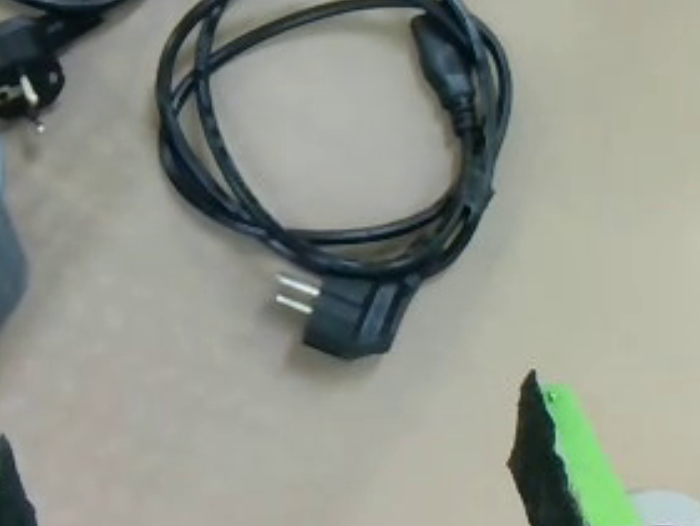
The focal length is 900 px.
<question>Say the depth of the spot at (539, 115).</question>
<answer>roughly 42 centimetres</answer>
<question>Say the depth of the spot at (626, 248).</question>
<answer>roughly 42 centimetres</answer>
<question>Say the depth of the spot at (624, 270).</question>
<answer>roughly 41 centimetres</answer>
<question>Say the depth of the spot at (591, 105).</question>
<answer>roughly 43 centimetres</answer>
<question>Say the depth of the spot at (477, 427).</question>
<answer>roughly 38 centimetres</answer>
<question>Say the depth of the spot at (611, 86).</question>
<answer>roughly 43 centimetres</answer>
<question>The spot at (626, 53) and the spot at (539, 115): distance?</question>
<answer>roughly 6 centimetres</answer>
